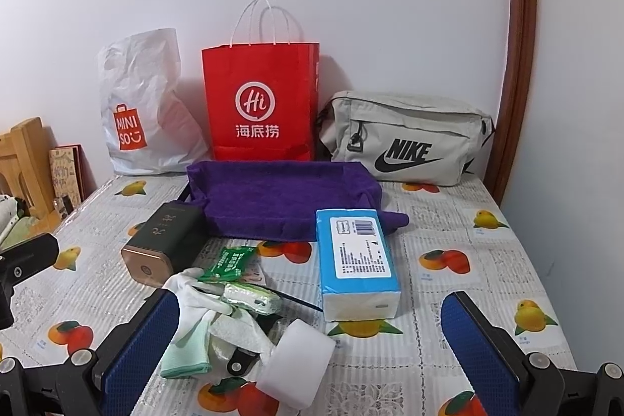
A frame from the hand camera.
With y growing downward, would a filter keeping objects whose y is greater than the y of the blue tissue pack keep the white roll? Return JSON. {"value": "yes"}
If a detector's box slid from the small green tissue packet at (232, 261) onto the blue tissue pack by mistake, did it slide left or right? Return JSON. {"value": "right"}
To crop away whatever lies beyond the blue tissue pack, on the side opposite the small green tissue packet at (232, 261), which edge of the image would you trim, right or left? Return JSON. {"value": "right"}
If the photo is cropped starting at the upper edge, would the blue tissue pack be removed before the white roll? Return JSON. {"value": "yes"}
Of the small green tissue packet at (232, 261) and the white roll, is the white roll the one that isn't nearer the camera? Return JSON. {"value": "no"}
